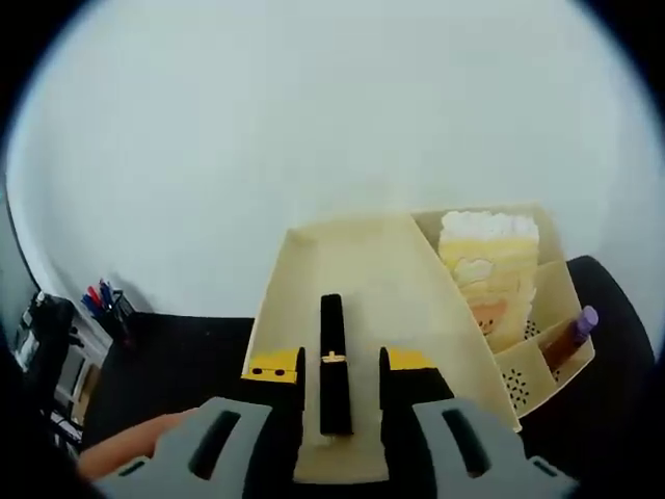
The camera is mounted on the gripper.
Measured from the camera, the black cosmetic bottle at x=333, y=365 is 10.3 centimetres away.
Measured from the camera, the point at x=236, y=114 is 16.0 centimetres away.
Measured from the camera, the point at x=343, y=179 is 20.4 centimetres away.
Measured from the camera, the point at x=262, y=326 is 12.7 centimetres away.
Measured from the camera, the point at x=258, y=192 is 20.7 centimetres away.
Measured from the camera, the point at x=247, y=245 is 24.2 centimetres away.
